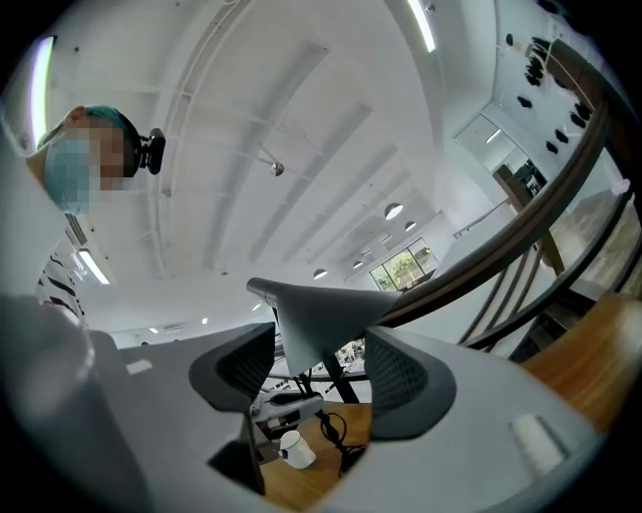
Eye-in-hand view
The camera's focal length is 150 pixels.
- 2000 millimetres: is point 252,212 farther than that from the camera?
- yes
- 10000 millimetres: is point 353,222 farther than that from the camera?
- no
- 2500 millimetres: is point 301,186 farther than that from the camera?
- yes
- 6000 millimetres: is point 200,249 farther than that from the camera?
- no
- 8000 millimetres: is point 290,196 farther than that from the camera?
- no
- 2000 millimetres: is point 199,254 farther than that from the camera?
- yes
